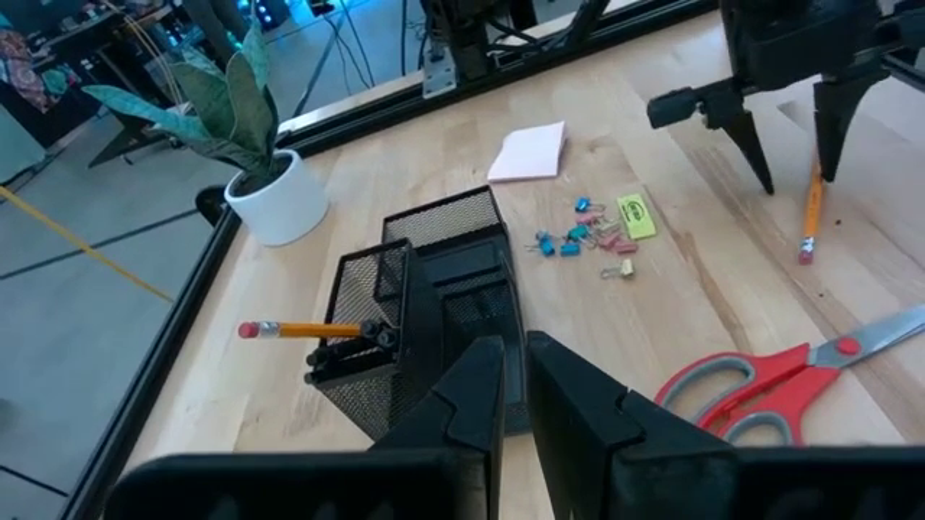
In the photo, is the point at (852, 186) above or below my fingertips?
Above
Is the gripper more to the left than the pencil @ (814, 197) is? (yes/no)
Yes
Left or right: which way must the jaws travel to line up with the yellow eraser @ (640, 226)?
right
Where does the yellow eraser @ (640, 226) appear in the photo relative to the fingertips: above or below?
Above
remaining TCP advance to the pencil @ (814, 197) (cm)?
23.8
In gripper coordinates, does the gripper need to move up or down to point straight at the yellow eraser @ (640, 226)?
down
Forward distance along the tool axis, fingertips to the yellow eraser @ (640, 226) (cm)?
27.2
